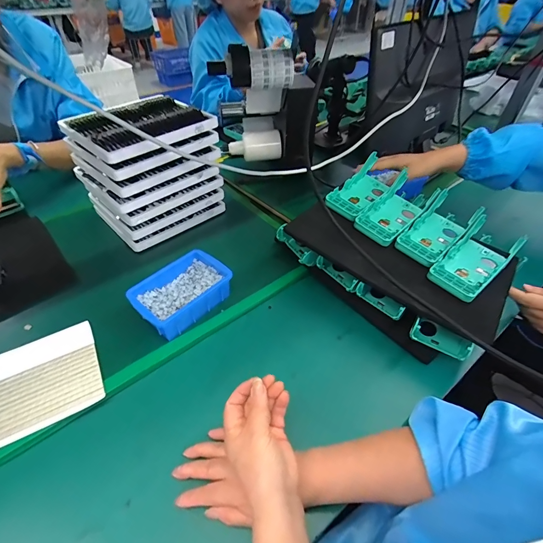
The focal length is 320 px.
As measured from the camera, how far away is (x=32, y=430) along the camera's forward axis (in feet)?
1.319

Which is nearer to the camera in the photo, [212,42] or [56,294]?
[56,294]

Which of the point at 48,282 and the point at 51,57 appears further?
the point at 51,57

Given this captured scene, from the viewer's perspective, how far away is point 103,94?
1508 millimetres

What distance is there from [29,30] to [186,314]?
0.878 meters

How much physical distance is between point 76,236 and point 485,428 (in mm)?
764

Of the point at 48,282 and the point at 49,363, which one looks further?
the point at 48,282

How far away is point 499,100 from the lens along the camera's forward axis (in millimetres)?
1249

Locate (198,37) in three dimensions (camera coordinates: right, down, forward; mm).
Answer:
(-234, -750, 1028)

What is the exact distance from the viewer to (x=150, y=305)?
0.501 metres

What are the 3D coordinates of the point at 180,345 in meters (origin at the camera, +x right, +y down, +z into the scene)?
(-0.143, 0.117, 0.505)

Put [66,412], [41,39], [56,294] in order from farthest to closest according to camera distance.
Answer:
[41,39]
[56,294]
[66,412]

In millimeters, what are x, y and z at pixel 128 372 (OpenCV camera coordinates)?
(-206, 145, 462)

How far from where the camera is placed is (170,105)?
0.674 metres

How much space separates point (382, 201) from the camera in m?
0.623

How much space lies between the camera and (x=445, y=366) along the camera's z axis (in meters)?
0.480

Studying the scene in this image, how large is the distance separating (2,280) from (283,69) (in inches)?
25.04

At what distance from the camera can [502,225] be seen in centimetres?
86.4

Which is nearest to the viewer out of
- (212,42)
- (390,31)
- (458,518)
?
(458,518)

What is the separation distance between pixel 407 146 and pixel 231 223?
1.596 ft

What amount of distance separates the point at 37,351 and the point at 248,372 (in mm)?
334

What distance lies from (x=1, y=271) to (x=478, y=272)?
0.822 meters

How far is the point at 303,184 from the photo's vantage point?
30.93 inches
